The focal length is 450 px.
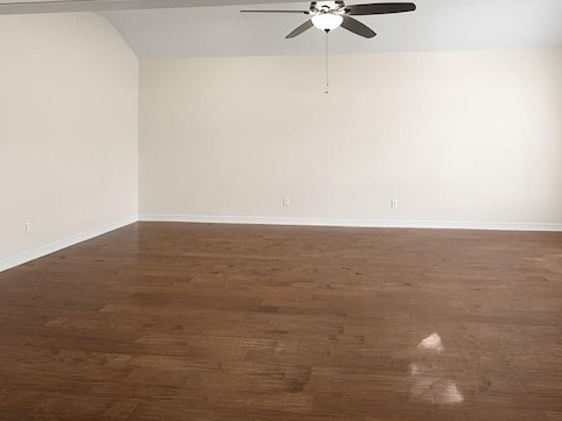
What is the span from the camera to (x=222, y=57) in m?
7.86

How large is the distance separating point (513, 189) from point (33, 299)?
6778mm

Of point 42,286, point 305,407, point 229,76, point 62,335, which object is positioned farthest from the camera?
point 229,76

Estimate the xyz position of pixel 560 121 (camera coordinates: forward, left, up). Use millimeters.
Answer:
(6839, -4468, 1422)

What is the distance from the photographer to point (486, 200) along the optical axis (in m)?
7.18

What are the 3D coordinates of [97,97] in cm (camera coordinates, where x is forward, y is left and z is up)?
(680, 268, 167)

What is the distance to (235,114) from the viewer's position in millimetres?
7921

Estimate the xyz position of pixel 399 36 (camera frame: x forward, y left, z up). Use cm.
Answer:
(685, -184, 271)

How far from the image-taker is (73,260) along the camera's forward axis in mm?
5273

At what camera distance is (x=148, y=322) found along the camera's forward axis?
3279 mm

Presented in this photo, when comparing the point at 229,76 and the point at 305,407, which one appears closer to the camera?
the point at 305,407

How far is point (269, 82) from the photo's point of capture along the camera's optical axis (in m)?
7.77

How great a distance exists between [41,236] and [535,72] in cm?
747

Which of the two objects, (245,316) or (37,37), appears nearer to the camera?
(245,316)

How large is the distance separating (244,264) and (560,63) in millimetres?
5891

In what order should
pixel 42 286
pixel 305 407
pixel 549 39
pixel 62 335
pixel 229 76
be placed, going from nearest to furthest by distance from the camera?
pixel 305 407 → pixel 62 335 → pixel 42 286 → pixel 549 39 → pixel 229 76

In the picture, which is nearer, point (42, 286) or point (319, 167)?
point (42, 286)

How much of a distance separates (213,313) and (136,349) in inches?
29.4

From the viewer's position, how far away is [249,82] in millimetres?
7834

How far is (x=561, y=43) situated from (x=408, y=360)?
646cm

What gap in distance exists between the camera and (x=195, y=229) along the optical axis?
7.41m

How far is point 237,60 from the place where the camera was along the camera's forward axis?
7.83 meters

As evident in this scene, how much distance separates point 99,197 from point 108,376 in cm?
495
